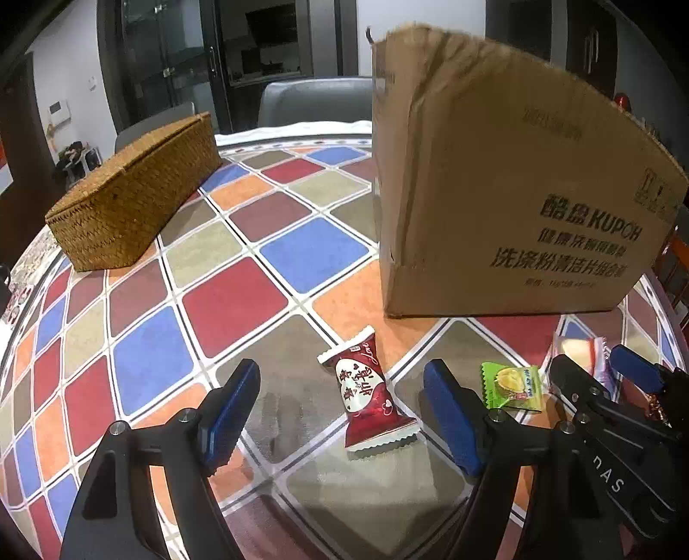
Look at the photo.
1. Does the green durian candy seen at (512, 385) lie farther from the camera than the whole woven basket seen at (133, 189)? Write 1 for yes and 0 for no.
0
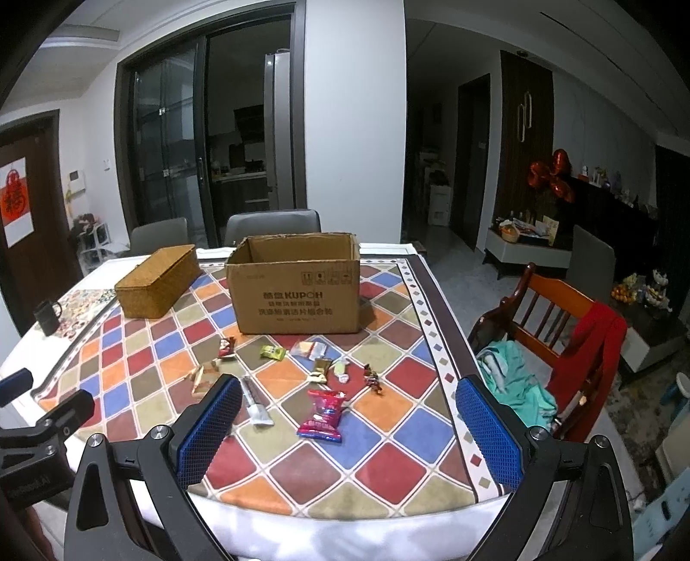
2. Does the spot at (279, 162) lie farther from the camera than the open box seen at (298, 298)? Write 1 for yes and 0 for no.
1
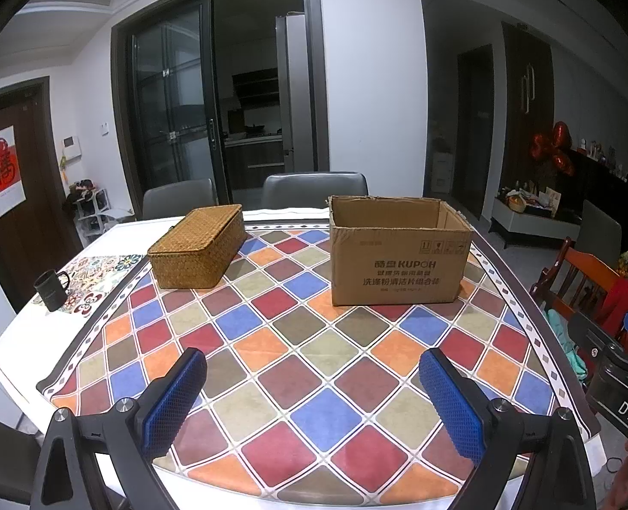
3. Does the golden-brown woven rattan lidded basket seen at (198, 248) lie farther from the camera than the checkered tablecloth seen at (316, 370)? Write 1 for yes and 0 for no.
1
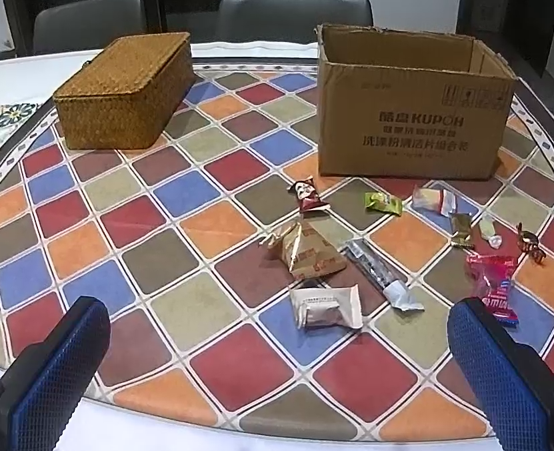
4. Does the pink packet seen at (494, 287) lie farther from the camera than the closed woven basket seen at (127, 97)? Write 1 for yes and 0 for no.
0
